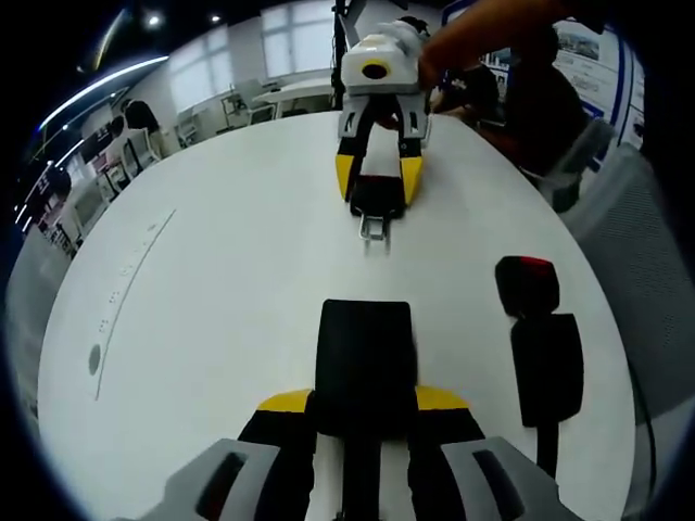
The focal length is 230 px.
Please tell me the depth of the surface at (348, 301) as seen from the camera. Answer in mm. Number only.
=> 116
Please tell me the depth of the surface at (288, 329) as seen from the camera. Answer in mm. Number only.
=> 148
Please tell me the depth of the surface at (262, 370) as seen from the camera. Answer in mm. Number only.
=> 130
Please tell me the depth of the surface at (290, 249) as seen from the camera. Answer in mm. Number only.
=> 192
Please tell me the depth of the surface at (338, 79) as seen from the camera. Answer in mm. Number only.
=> 613
